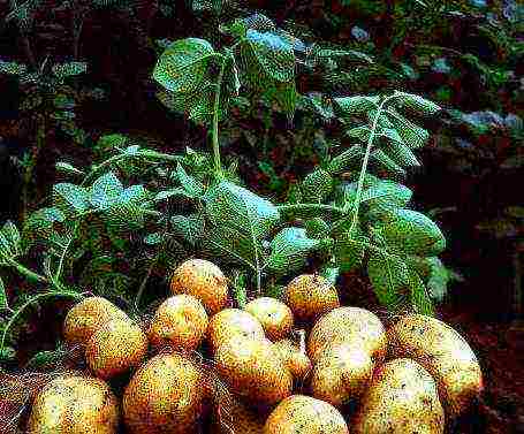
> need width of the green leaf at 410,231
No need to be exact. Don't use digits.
four centimetres
